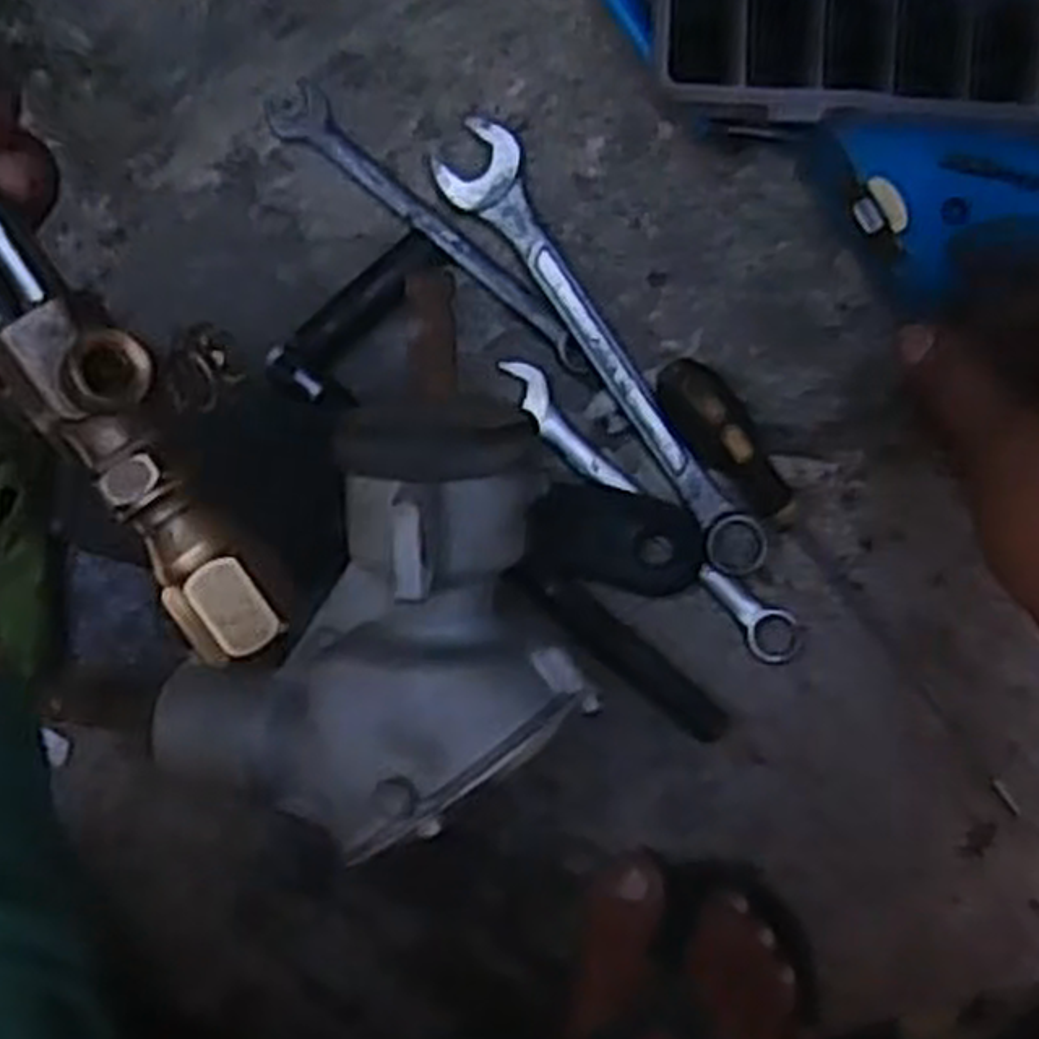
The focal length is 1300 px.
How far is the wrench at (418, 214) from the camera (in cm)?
50.9
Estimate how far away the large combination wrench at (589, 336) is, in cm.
50.8
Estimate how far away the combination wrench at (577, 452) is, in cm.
51.9
